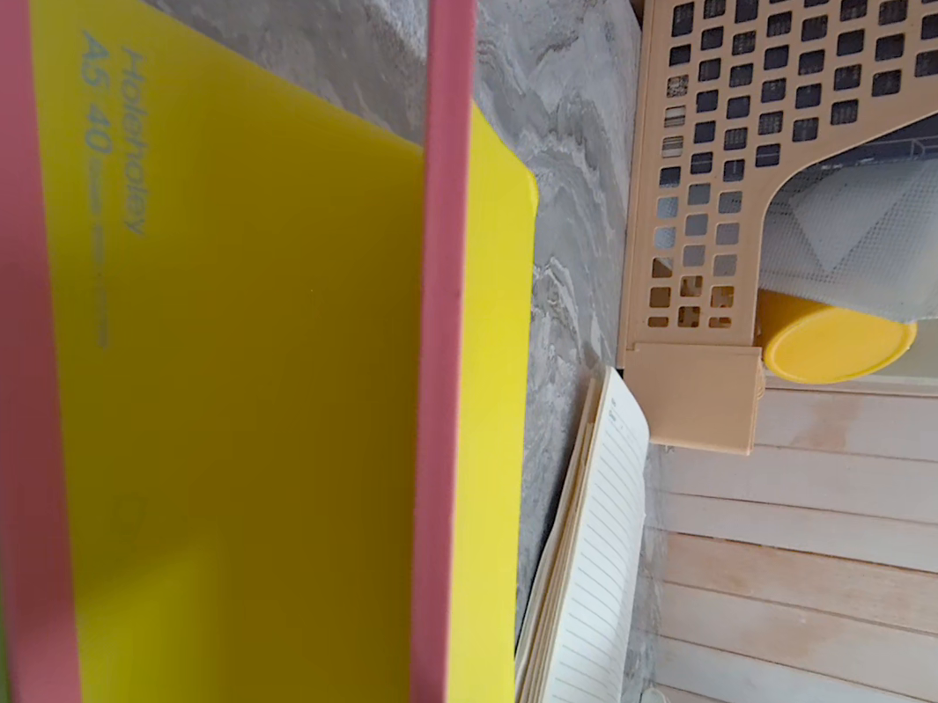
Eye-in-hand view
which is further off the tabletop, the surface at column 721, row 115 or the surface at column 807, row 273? The surface at column 807, row 273 is higher.
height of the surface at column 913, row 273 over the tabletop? It's 0.175 meters up.
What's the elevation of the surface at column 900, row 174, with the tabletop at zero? It's 0.165 meters up.
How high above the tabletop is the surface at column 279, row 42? It's 0.000 meters up.
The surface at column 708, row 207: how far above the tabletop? It's 0.056 meters up.
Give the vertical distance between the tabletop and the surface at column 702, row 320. Its height is 0.057 meters.
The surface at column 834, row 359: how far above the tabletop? Its height is 0.142 meters.
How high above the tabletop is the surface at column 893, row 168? Its height is 0.161 meters.
